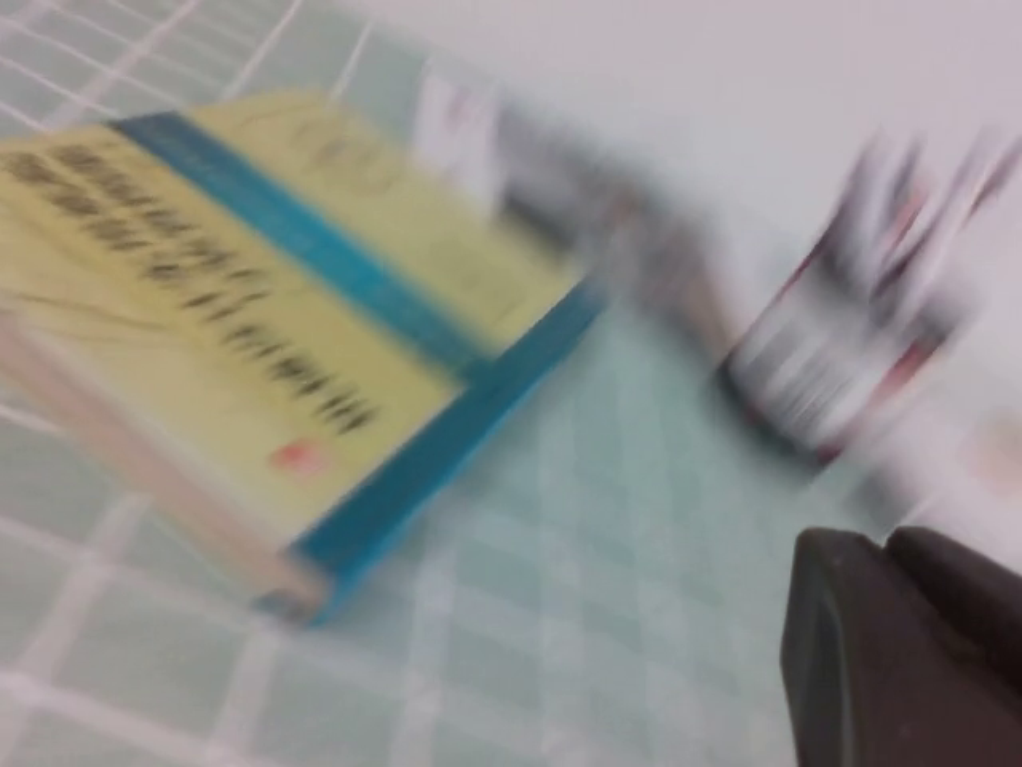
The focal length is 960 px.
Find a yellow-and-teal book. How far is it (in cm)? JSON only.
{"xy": [272, 320], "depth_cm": 34.5}
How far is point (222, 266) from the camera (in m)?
0.35
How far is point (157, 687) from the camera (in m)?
0.23
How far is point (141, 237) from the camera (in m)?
0.34
